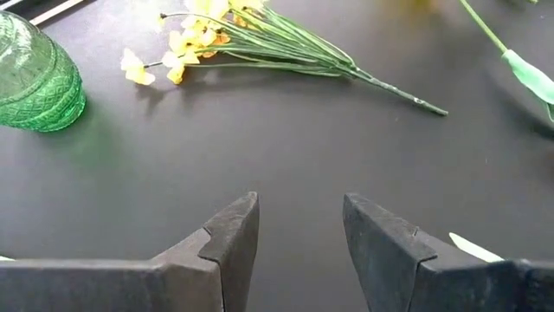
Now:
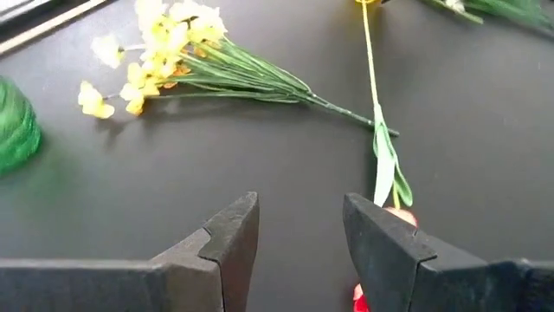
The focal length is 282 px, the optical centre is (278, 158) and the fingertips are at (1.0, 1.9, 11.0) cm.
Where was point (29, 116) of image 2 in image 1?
[77, 81]
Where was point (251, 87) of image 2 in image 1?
[292, 59]
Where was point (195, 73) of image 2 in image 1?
[234, 42]
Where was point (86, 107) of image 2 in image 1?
[128, 73]
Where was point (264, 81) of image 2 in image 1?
[306, 52]
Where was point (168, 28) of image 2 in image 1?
out of view
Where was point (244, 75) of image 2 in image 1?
[285, 46]
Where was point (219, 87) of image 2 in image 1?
[259, 57]
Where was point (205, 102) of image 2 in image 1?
[244, 73]
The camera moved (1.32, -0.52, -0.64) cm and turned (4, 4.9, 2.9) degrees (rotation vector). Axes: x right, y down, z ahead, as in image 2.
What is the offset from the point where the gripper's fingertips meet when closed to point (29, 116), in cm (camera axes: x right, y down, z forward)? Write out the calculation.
Same point in image 1: (77, 81)
Lens distortion: small
Without the rotation = (77, 81) rotated by (-4, -4.9, -2.9) degrees = (38, 109)
Disparity in x = 38 - 29 = 9 px, too small to triangulate
Depth by eye ≈ 23.6 cm
Right of the camera ≈ -21.2 cm
Down from the camera ≈ -3.6 cm
Offset = (right, down, depth) - fingertips = (-21.2, -3.6, 23.6) - (1.0, 1.9, 11.0) = (-22.2, -5.5, 12.6) cm
Would closing now pinch that exact spot? no
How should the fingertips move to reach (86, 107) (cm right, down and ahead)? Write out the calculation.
Same point in image 1: (128, 73)
Lens distortion: small
Without the rotation = (128, 73) rotated by (-4, -4.9, -2.9) degrees = (95, 99)
Disparity in x = 95 - 86 = 9 px, too small to triangulate
Depth by eye ≈ 25.4 cm
Right of the camera ≈ -17.6 cm
Down from the camera ≈ -4.7 cm
Offset = (right, down, depth) - fingertips = (-17.6, -4.7, 25.4) - (1.0, 1.9, 11.0) = (-18.6, -6.6, 14.4) cm
Would closing now pinch that exact spot? no
